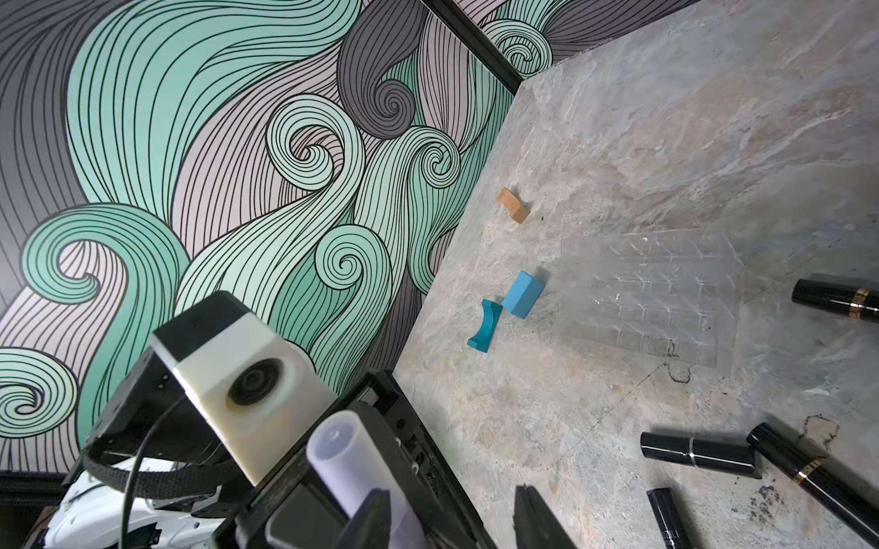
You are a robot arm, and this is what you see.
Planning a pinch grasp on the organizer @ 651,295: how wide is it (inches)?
about 4.7 in
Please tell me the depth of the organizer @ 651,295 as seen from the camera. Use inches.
about 12.2 in
